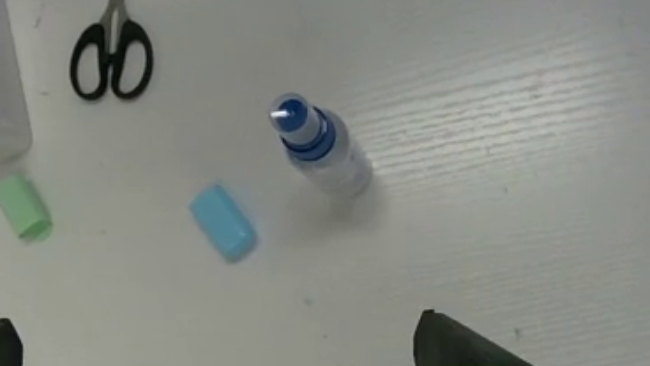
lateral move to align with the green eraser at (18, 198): 138 mm to the left
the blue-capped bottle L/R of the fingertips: right
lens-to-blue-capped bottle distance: 313 mm
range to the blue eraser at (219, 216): 410 mm
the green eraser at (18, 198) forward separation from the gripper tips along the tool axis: 232 mm
